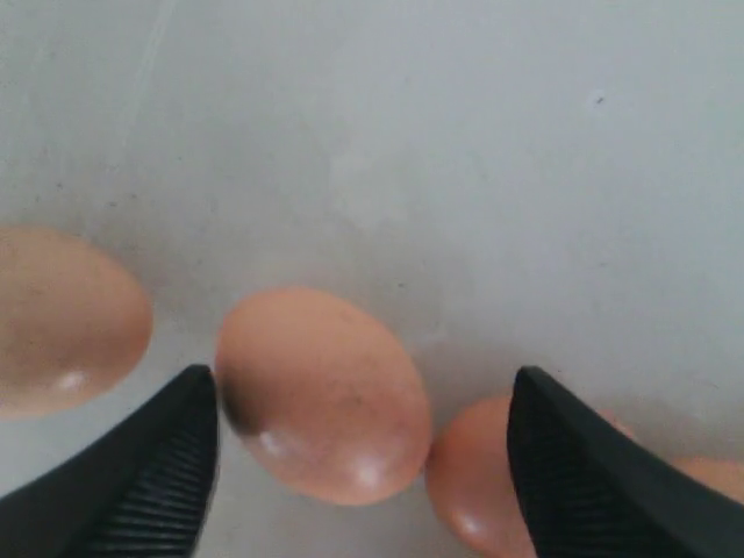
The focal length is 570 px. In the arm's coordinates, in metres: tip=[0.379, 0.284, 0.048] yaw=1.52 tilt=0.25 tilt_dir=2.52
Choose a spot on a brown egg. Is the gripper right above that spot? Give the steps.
Brown egg: pixel (327, 401)
Going straight down, the gripper lands at: (367, 404)
Error right in the image ≈ -0.009 m
Error up in the image ≈ 0.004 m
Image right, in the arm's axes = (cos(yaw), sin(yaw)) = (cos(1.52), sin(1.52)) = (0.051, 0.999)
Image up, in the arm's axes = (-sin(yaw), cos(yaw)) = (-0.999, 0.051)
Move = error right × image right + error up × image up = -0.009 × (0.051, 0.999) + 0.004 × (-0.999, 0.051) = (-0.004, -0.009) m
New position = tip + move = (0.379, 0.284) + (-0.004, -0.009) = (0.375, 0.275) m
Length of the move = √((-0.004)² + (-0.009)²) = 0.010 m
Lined up (within 0.02 m)? 0.010 < 0.02, so yes
